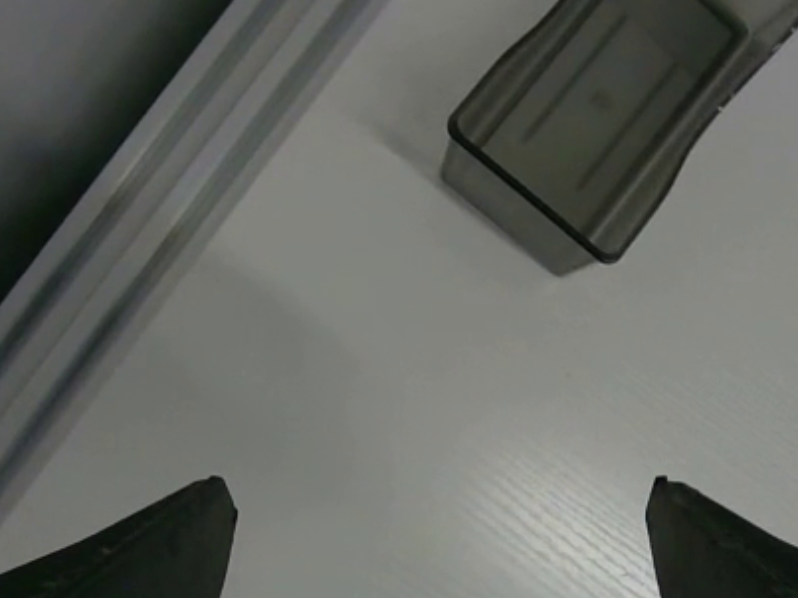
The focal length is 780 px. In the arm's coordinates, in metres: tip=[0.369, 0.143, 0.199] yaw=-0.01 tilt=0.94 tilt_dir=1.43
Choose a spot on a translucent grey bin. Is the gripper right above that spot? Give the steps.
Translucent grey bin: pixel (575, 133)
Spot straight below the gripper: (379, 470)
Error right in the image ≈ 0.088 m
Error up in the image ≈ 0.150 m
Image right, in the arm's axes = (cos(yaw), sin(yaw)) = (cos(-0.01), sin(-0.01)) = (1.000, -0.010)
Image up, in the arm's axes = (-sin(yaw), cos(yaw)) = (0.010, 1.000)
Move = error right × image right + error up × image up = 0.088 × (1.000, -0.010) + 0.150 × (0.010, 1.000) = (0.089, 0.149) m
New position = tip + move = (0.369, 0.143) + (0.089, 0.149) = (0.458, 0.292) m
Distance to move = √(0.089² + 0.149²) = 0.174 m
Lined up (within 0.02 m)? 0.174 ≥ 0.02, so no
